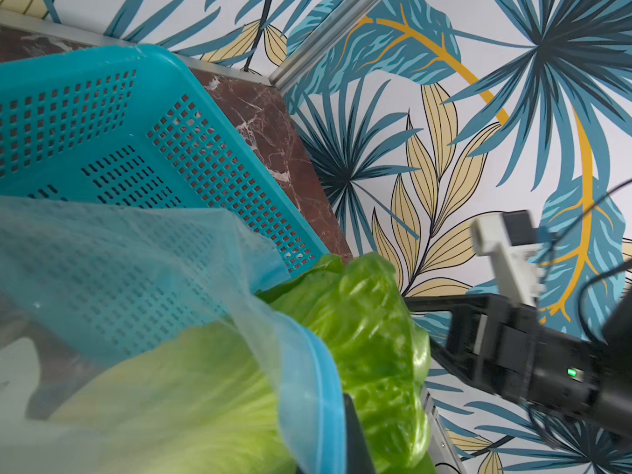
Which of point (541, 333) and point (341, 204) is the camera farther from?
Answer:
point (341, 204)
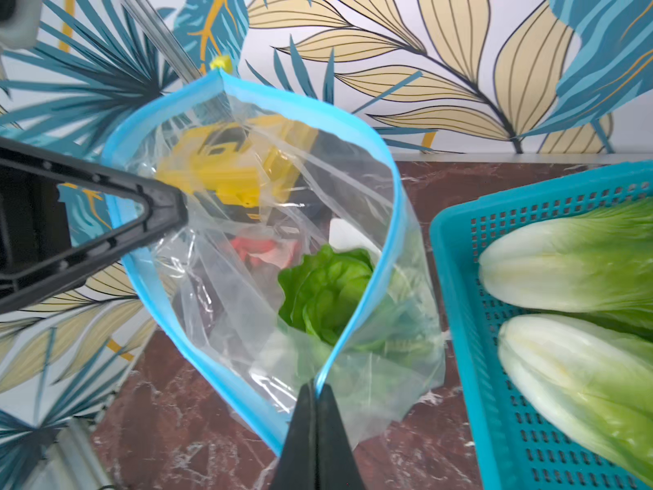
Which of the basket at (450, 262) and point (540, 115) is the camera farther from?
Answer:
point (540, 115)
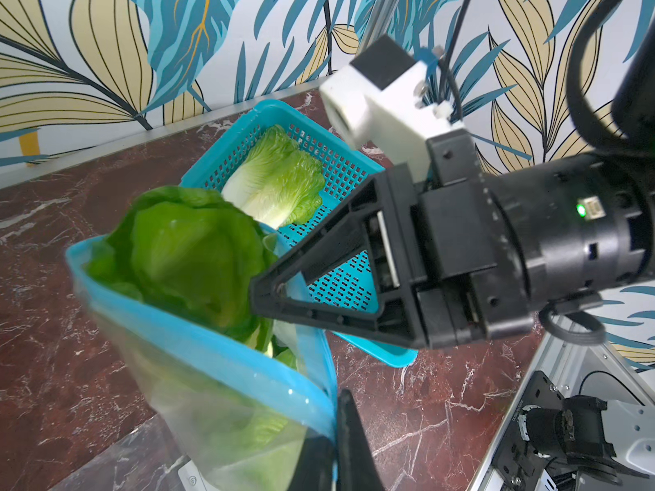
Which of point (533, 471) and point (112, 47) is the camera farther from?
Answer:
point (533, 471)
